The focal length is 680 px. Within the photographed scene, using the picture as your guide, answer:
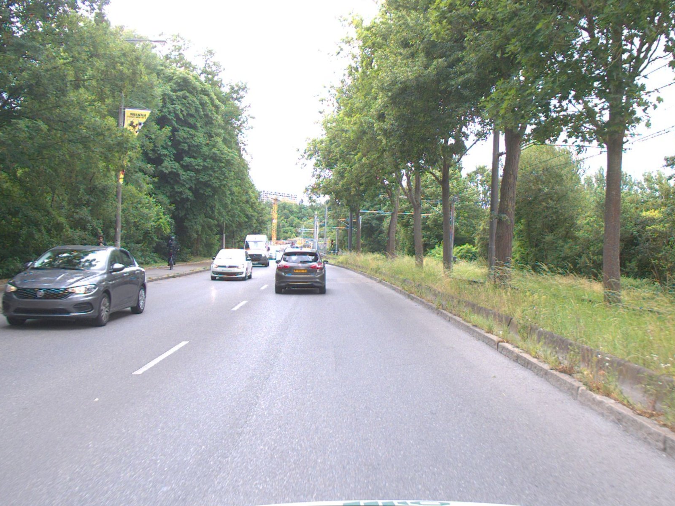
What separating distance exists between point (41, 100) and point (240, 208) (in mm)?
49657

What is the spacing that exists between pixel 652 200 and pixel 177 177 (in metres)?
32.4

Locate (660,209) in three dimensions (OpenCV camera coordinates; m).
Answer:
(18.06, -2.32, 37.50)

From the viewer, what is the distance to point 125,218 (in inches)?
1360

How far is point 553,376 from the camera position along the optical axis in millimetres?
8115

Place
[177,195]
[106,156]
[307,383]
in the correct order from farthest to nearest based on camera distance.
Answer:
1. [177,195]
2. [106,156]
3. [307,383]

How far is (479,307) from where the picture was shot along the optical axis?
1427 centimetres

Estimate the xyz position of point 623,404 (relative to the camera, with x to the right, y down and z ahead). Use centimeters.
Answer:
(265, 134, 623)

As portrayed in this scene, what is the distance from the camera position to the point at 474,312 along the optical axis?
14328 millimetres

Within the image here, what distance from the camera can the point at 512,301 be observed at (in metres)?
12.8

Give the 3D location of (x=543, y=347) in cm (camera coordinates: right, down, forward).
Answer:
(276, 120, 904)

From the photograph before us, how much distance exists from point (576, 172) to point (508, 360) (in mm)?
44068

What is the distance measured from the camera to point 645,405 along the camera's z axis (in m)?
5.94

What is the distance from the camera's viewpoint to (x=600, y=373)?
7134mm

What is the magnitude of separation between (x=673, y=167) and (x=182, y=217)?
111 feet

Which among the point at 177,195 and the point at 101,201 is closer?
the point at 101,201

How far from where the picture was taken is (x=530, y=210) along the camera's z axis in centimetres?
5611

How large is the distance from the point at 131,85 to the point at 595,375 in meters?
20.0

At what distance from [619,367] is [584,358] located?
133 centimetres

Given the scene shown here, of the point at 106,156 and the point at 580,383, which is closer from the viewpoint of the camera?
the point at 580,383

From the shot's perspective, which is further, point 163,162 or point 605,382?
point 163,162

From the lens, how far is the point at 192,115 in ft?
165

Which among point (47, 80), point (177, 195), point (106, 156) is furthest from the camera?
point (177, 195)
